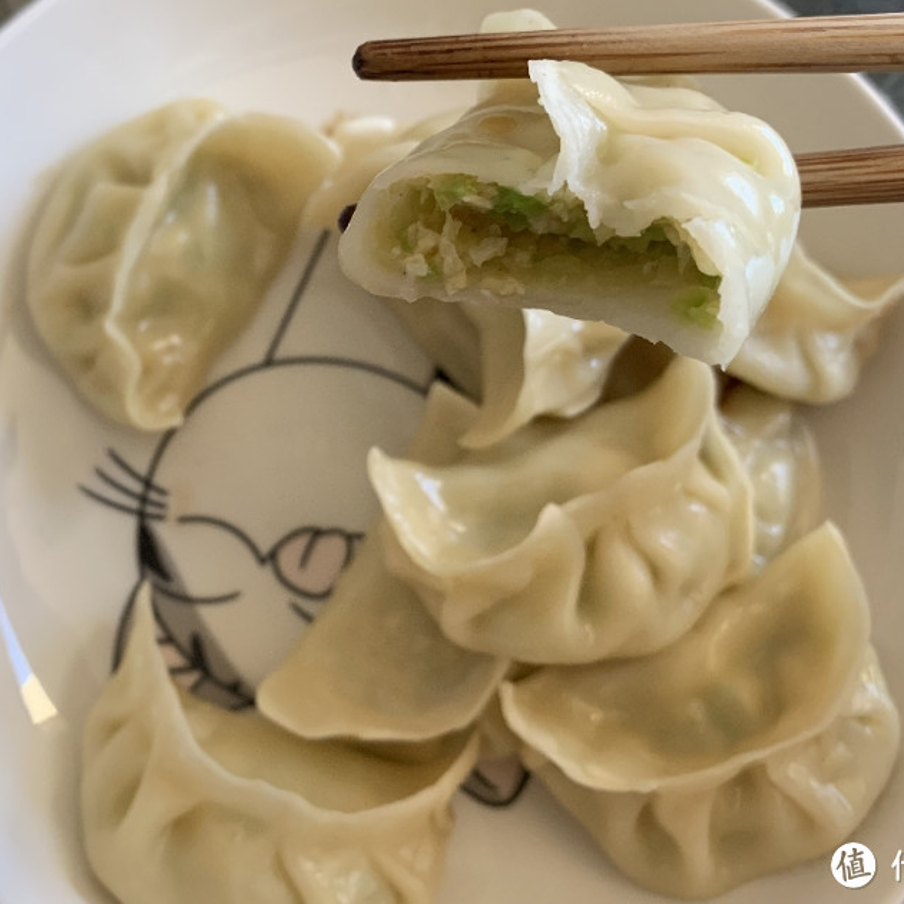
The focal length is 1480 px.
Work out how long the green zucchini filling at (536, 245) is. Use a full sentence.
=> At its longest, the green zucchini filling at (536, 245) measures roughly 40 mm.
Work out how long the dumpling wrapper at (590, 209) is. Use a full sentence.
=> At its longest, the dumpling wrapper at (590, 209) measures roughly 53 mm.
How far do you reckon the dumpling wrapper at (590, 209) is from the green zucchini filling at (536, 245)? Use a full sentence.
=> The Euclidean distance from the dumpling wrapper at (590, 209) to the green zucchini filling at (536, 245) measures 12 mm.
